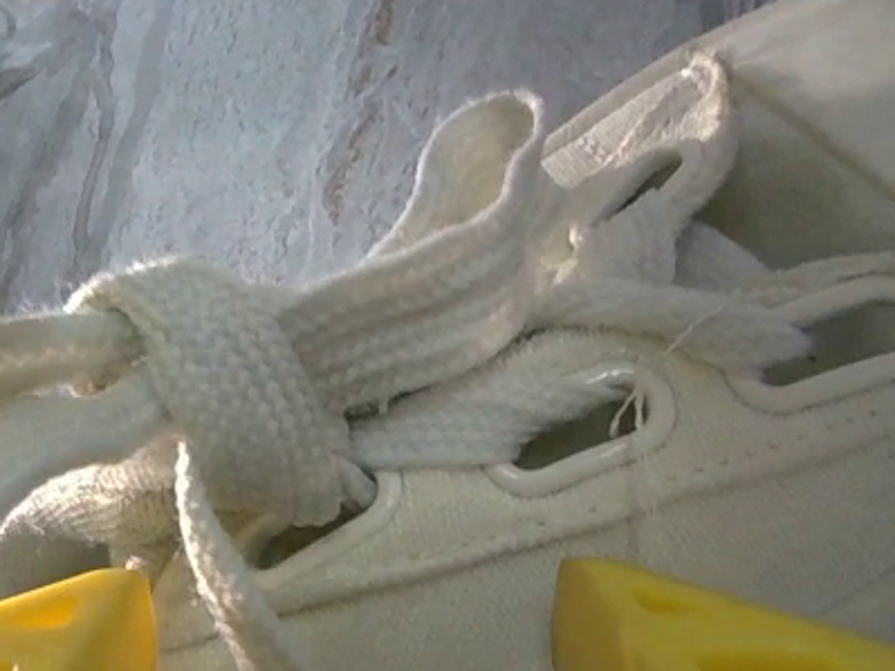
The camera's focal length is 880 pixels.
Operator: Tracing a straight line with your finger from the knot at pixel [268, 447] toward the shoe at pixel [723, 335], do you move left or right?
Options: right | left
Robot: right
Operator: Is it wrong to say that the shoe sits right of the knot from the camera's point of view?
Options: yes | no
Robot: no
